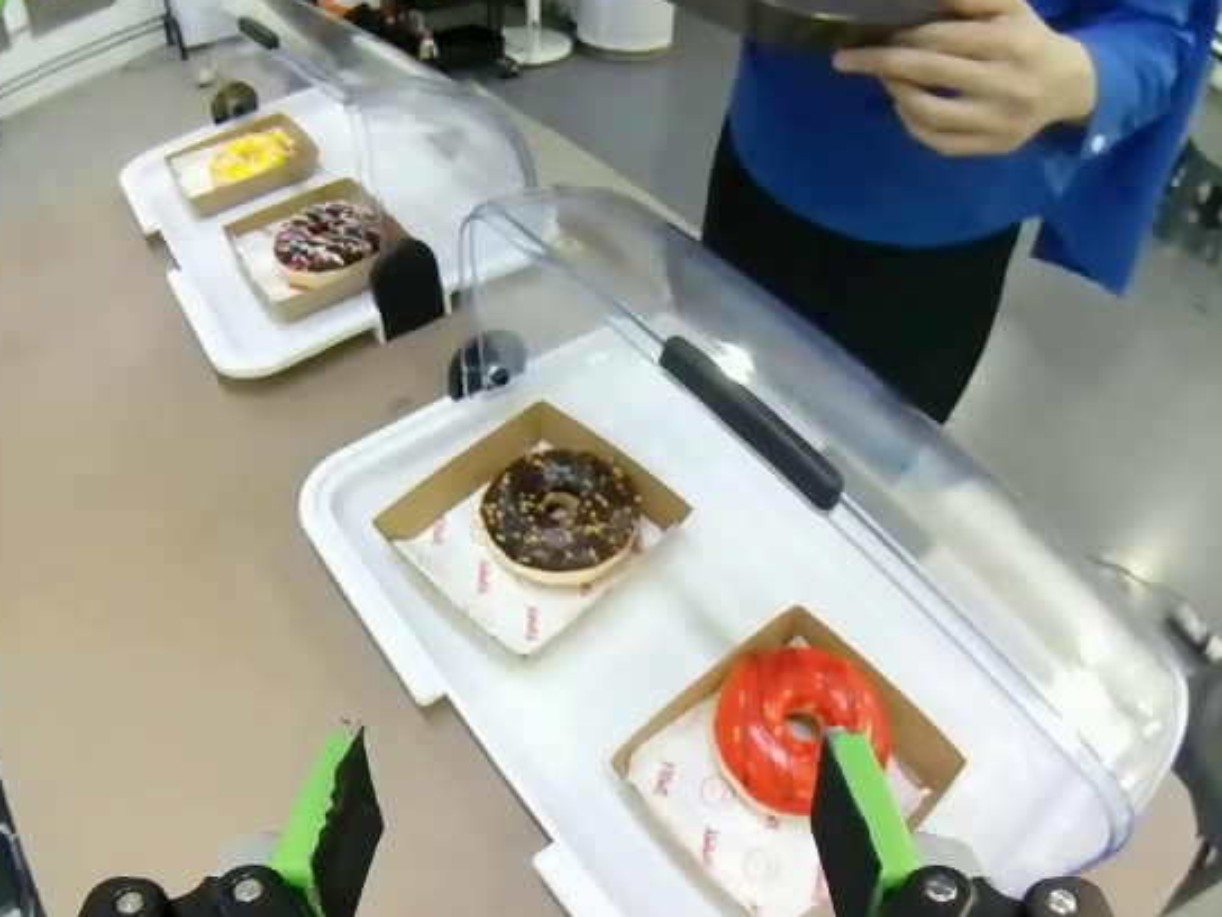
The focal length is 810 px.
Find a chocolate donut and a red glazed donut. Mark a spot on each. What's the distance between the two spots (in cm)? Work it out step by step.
Chocolate donut: pixel (560, 511), depth ≈ 47.8 cm
Red glazed donut: pixel (818, 688), depth ≈ 40.0 cm
Gap across the image ≈ 16.3 cm
Depth gap = 47.8 - 40.0 = 7.8 cm
Distance = √(gap across the image² + depth gap²) = √(16.3² + 7.8²) = 18.1 cm
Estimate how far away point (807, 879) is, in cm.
37.7
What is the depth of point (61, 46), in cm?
244.9
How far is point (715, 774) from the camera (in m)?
0.408
